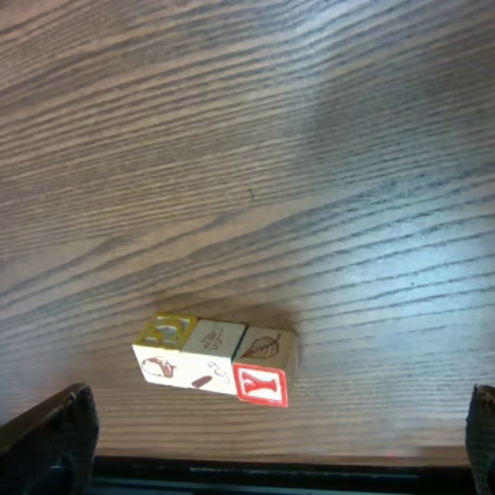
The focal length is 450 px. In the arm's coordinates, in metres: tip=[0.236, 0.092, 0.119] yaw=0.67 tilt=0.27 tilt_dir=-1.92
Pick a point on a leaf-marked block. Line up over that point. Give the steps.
Leaf-marked block: pixel (266, 358)
Going straight down, the gripper lands at: (346, 174)
Error right in the picture ≈ -0.033 m
Error up in the picture ≈ -0.101 m
Picture right, in the arm's axes = (cos(yaw), sin(yaw)) = (cos(0.67), sin(0.67)) = (0.784, 0.621)
Picture up, in the arm's axes = (-sin(yaw), cos(yaw)) = (-0.621, 0.784)
Move = error right × picture right + error up × picture up = -0.033 × (0.784, 0.621) + (-0.101) × (-0.621, 0.784) = (0.037, -0.100) m
New position = tip + move = (0.236, 0.092) + (0.037, -0.100) = (0.273, -0.008) m
Distance to move = √(0.037² + (-0.100)²) = 0.107 m
Lined up before moving (within 0.02 m)? 0.107 ≥ 0.02, so no
